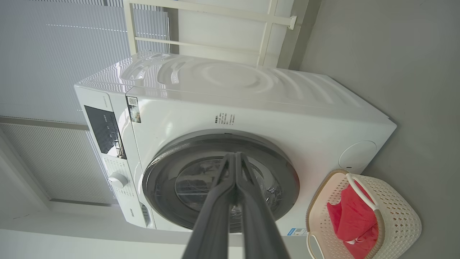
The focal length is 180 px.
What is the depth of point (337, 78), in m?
0.769
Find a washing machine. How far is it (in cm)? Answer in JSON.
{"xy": [179, 110], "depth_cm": 41.8}
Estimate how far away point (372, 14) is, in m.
0.591
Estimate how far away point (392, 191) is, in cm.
42.1
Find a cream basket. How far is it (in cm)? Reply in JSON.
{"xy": [398, 219], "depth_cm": 34.7}
